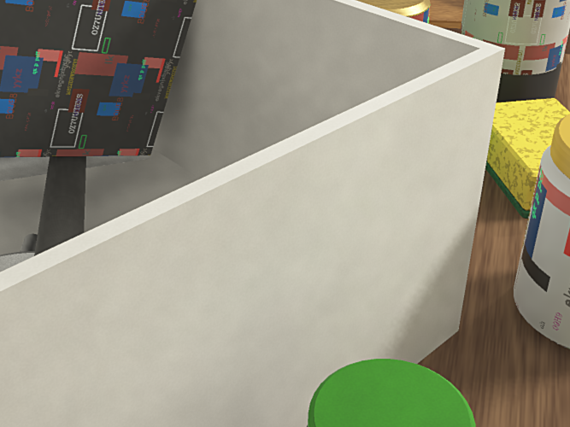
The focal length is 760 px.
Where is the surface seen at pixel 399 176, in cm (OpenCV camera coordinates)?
(4.8, -1.6, 31.8)

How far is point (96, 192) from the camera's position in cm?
54.7

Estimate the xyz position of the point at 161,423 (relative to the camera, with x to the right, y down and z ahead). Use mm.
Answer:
(-45, 76, 275)

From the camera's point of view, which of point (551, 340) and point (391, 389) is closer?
point (391, 389)

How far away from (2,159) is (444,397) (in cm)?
37.2

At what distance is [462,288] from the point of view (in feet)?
1.35

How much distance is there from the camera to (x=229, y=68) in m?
0.48

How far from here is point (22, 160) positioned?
0.52 meters

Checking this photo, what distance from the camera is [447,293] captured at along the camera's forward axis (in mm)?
400

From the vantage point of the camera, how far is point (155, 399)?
0.27m

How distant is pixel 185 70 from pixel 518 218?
0.821ft

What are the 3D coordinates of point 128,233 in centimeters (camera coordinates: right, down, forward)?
(-4.6, 0.6, 22.5)

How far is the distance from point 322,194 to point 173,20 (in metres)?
0.23

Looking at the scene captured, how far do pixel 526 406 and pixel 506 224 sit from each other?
16.2 cm

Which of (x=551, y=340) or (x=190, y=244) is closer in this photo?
(x=190, y=244)

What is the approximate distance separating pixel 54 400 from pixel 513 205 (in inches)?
15.14

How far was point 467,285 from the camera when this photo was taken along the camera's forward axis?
46.4cm

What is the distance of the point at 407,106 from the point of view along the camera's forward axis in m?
0.30

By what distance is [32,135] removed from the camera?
1.536 feet

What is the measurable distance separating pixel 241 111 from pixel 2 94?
145mm
